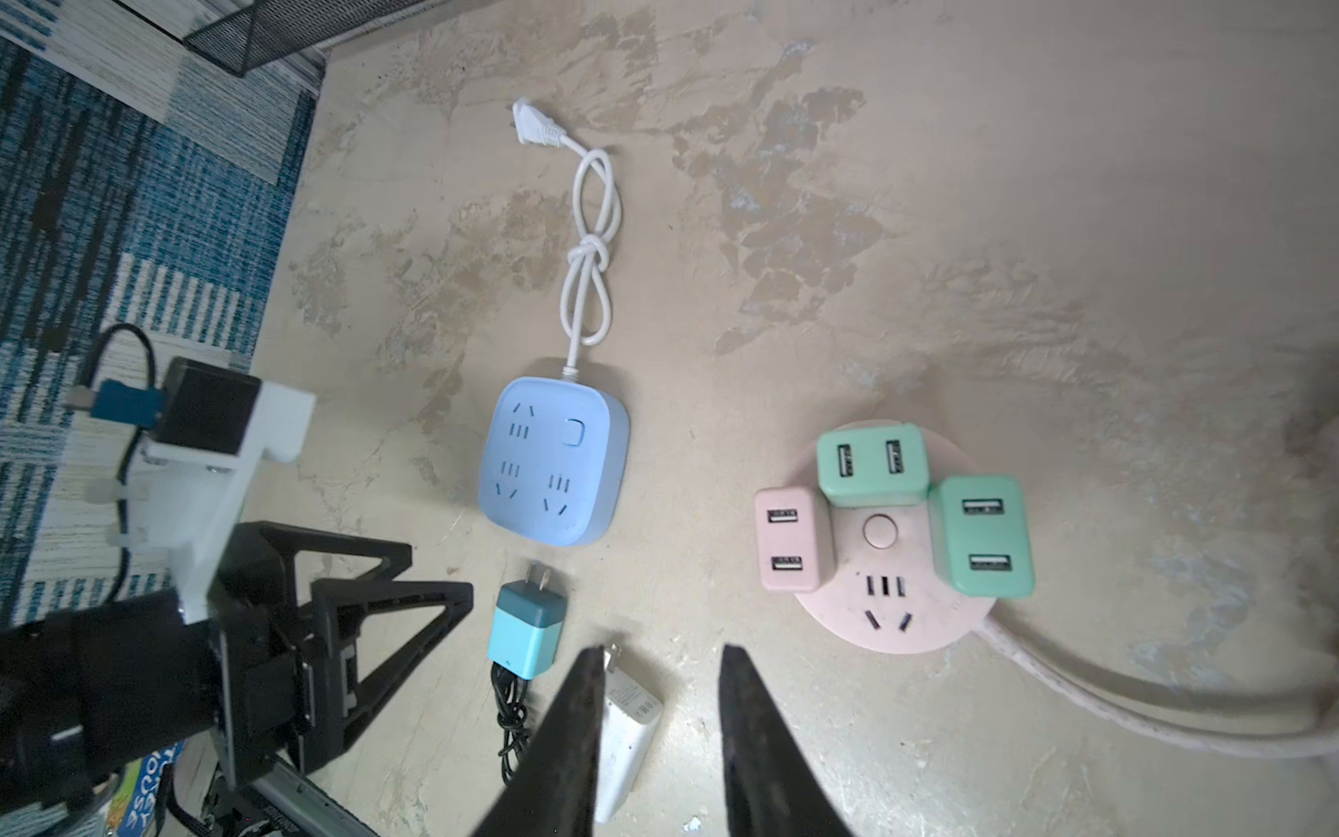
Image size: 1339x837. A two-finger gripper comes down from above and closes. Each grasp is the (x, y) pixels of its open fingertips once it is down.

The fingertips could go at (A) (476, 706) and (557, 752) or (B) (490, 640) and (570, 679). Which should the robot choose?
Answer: B

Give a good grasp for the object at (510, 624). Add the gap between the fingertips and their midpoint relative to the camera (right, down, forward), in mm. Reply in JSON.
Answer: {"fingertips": [[543, 681], [556, 577]], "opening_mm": 62, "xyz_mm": [-75, 133, 316]}

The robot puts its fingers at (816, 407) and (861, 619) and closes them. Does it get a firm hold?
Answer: Yes

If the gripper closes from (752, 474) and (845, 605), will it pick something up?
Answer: Yes

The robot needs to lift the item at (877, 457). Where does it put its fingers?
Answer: [[865, 407], [879, 529]]

